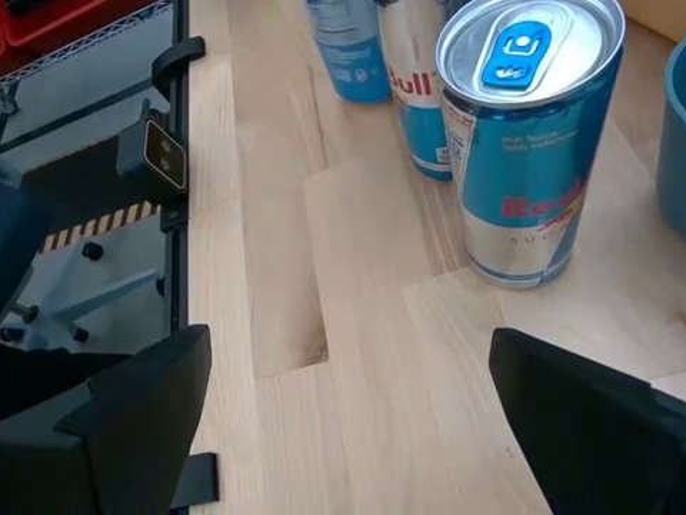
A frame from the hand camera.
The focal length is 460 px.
Q: Compute the norm of the vector from point (85, 86) to the blue can at (529, 129).
A: 87.5 inches
Q: Compute the norm of the vector from point (592, 239) to point (146, 309).
A: 48.8 inches
Q: Compute the norm of the vector from point (469, 106) to point (205, 419).
A: 8.5 inches
Q: Compute the norm of the vector from point (30, 308) to point (495, 288).
A: 52.7 inches
Q: i need the depth for the blue can at (529, 129)
A: 5.7 inches
